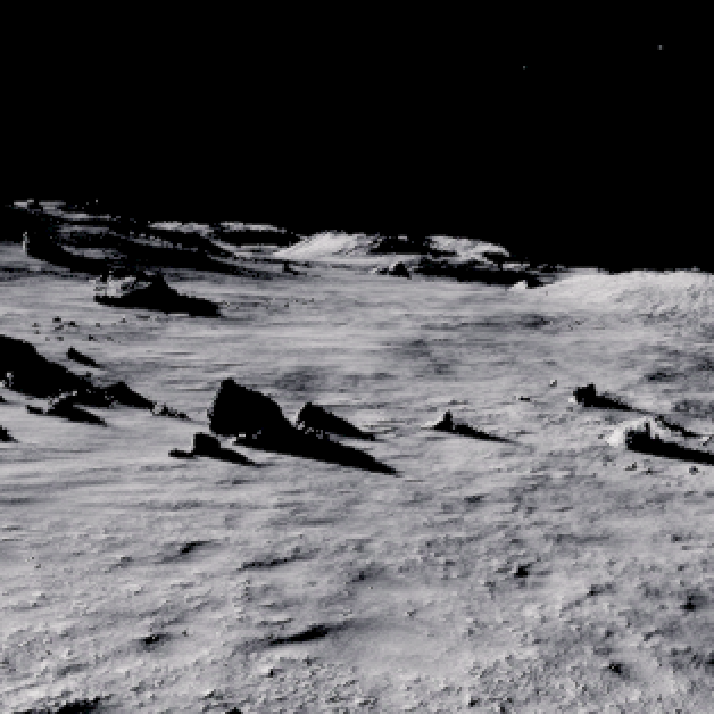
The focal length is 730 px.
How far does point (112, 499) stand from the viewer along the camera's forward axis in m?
11.0

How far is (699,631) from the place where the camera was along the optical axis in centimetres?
724

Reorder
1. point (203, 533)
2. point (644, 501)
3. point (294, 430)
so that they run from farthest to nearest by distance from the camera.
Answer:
point (294, 430), point (644, 501), point (203, 533)

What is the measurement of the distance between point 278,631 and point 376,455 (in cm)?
1038

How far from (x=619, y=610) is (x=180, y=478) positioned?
7997 mm

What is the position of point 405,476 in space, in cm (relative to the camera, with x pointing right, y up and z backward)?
(101, -247, -1460)

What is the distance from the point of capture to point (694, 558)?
9939 millimetres

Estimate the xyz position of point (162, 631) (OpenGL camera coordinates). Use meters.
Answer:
(-1.67, -2.39, -6.21)

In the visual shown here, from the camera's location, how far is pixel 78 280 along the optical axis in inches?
2825

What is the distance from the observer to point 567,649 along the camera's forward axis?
21.3ft

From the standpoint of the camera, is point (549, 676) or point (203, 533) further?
point (203, 533)

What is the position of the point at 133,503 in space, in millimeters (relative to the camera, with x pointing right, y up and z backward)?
(-3168, -2185, -10767)

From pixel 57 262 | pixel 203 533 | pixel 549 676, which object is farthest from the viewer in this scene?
pixel 57 262

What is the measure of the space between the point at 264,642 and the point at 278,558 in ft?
8.01

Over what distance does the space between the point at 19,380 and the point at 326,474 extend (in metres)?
11.6

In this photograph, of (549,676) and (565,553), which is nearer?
(549,676)

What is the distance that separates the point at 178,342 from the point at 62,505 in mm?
27023

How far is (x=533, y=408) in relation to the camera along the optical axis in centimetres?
2552

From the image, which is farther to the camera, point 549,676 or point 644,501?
point 644,501

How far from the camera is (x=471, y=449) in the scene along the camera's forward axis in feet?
59.5

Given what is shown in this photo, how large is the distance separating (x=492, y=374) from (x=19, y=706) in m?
30.4

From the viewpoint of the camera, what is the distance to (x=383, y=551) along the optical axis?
922 cm

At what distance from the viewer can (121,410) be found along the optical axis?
20.1 meters
